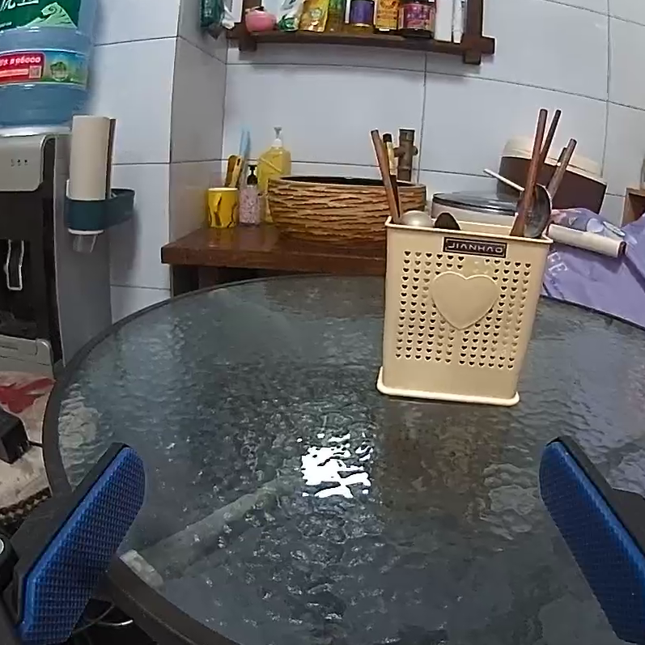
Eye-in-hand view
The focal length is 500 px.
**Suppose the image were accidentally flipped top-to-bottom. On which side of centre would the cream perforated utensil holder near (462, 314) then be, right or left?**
right

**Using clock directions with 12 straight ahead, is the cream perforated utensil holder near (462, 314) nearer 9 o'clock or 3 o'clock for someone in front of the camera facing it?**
9 o'clock

